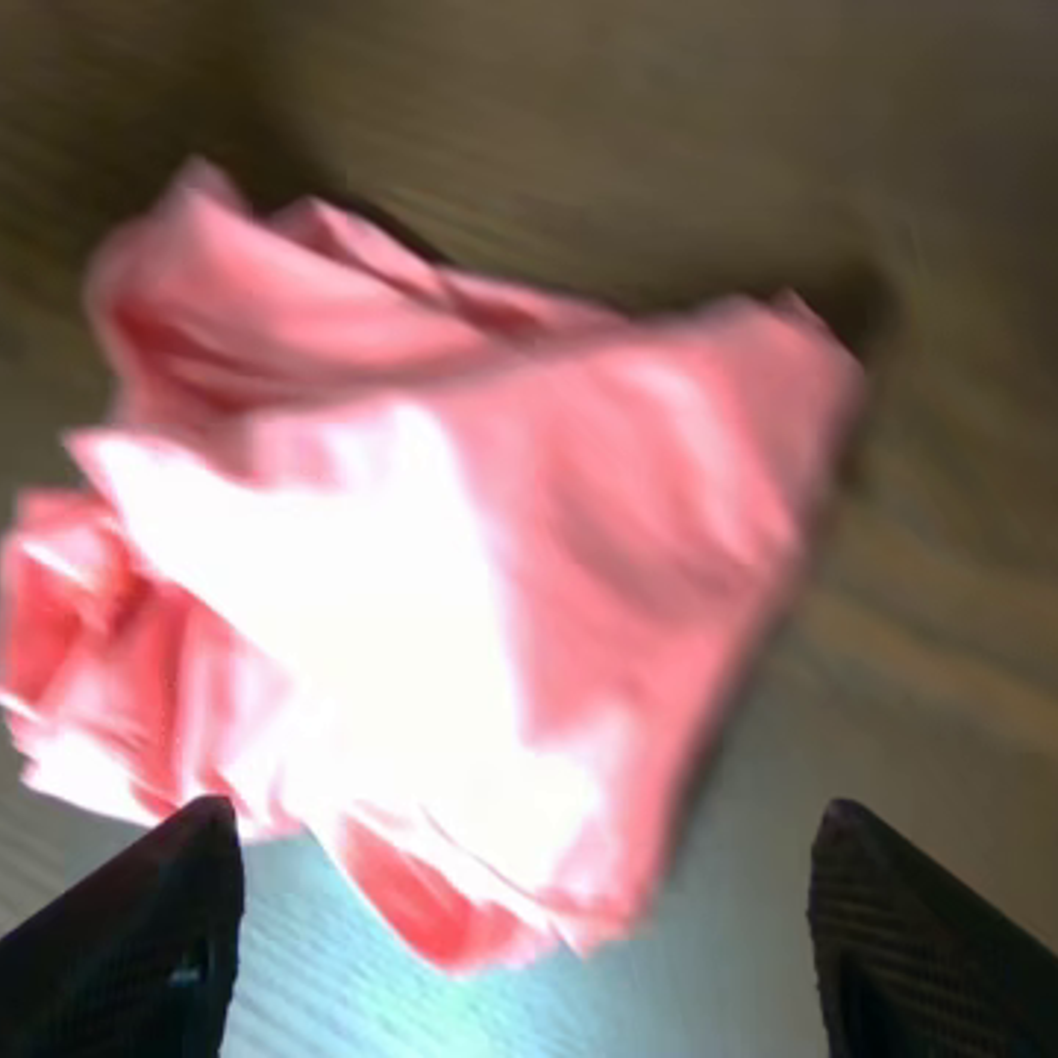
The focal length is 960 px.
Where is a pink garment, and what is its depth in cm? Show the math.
Position in the image: (389, 603)
Edges: (74, 436), (732, 674)
Apparent span = √((732 - 74)² + (674 - 436)²) = 700 px
True span ≈ 15.6 cm
Distance from the camera = focal length × true span / apparent span = 960 × 15.6 / 700 = 21.4 cm
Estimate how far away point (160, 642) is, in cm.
24.9
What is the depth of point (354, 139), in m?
0.287
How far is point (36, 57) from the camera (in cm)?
31.5
